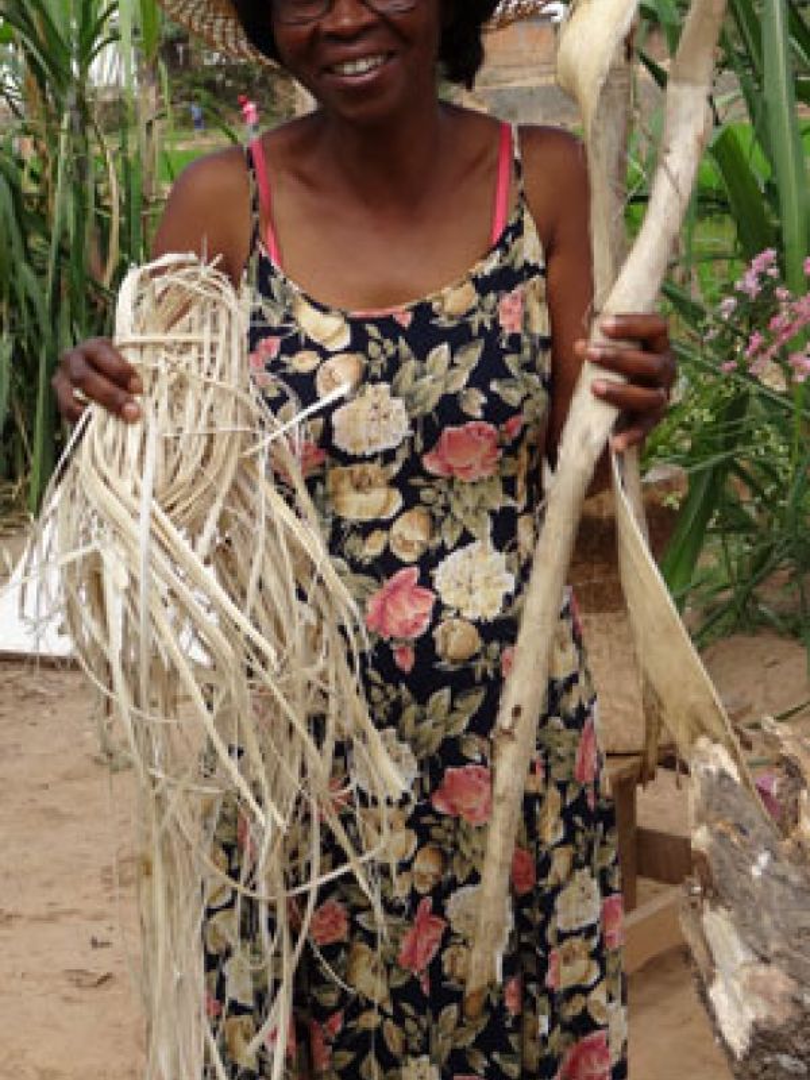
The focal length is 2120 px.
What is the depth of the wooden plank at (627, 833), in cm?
317.0
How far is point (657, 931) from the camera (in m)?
3.090
